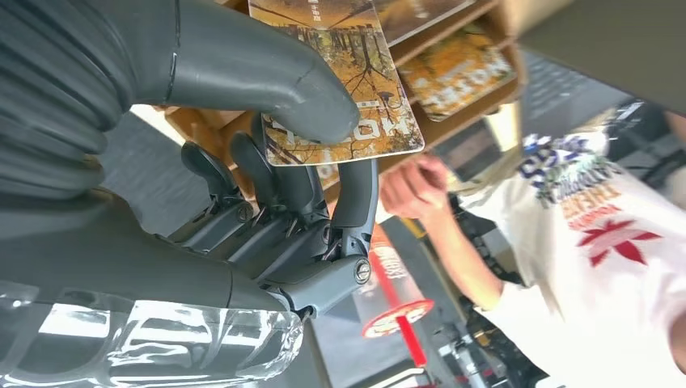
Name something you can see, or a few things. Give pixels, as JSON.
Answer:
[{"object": "yellow-brown printed room key card", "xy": [345, 77]}]

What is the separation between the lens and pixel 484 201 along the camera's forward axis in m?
0.888
